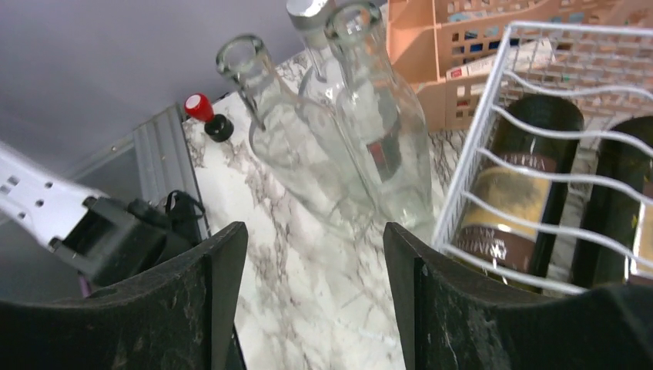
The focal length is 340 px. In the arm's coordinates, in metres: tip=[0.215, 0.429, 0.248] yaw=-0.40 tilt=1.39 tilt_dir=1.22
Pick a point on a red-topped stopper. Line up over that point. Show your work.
Red-topped stopper: pixel (198, 107)
Going straight down, the gripper lands at: (387, 311)
Error right in the image ≈ -0.225 m
Error up in the image ≈ 0.267 m
Image right, in the arm's axes = (cos(yaw), sin(yaw)) = (cos(-0.40), sin(-0.40)) = (0.921, -0.389)
Image up, in the arm's axes = (-sin(yaw), cos(yaw)) = (0.389, 0.921)
Move = error right * image right + error up * image up = -0.225 * (0.921, -0.389) + 0.267 * (0.389, 0.921) = (-0.103, 0.333) m
Goal = tip + move = (0.215, 0.429) + (-0.103, 0.333) = (0.112, 0.762) m
Distance to move = sqrt((-0.103)^2 + 0.333^2) = 0.349 m
Lined up already (within 0.02 m)? 0.349 >= 0.02, so no
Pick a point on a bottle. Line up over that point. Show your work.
Bottle: pixel (617, 217)
Going straight down, the gripper lands at: (387, 311)
Error right in the image ≈ 0.193 m
Error up in the image ≈ 0.046 m
Image right, in the arm's axes = (cos(yaw), sin(yaw)) = (cos(-0.40), sin(-0.40)) = (0.921, -0.389)
Image up, in the arm's axes = (-sin(yaw), cos(yaw)) = (0.389, 0.921)
Move = error right * image right + error up * image up = 0.193 * (0.921, -0.389) + 0.046 * (0.389, 0.921) = (0.196, -0.033) m
Goal = tip + move = (0.215, 0.429) + (0.196, -0.033) = (0.411, 0.396) m
Distance to move = sqrt(0.196^2 + (-0.033)^2) = 0.199 m
Lined up already (within 0.02 m)? 0.199 >= 0.02, so no
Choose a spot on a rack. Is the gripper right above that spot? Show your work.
Rack: pixel (599, 73)
Going straight down, the gripper lands at: (387, 311)
Error right in the image ≈ 0.205 m
Error up in the image ≈ 0.156 m
Image right, in the arm's axes = (cos(yaw), sin(yaw)) = (cos(-0.40), sin(-0.40)) = (0.921, -0.389)
Image up, in the arm's axes = (-sin(yaw), cos(yaw)) = (0.389, 0.921)
Move = error right * image right + error up * image up = 0.205 * (0.921, -0.389) + 0.156 * (0.389, 0.921) = (0.249, 0.064) m
Goal = tip + move = (0.215, 0.429) + (0.249, 0.064) = (0.464, 0.493) m
Distance to move = sqrt(0.249^2 + 0.064^2) = 0.257 m
Lined up (within 0.02 m)? 0.257 >= 0.02, so no
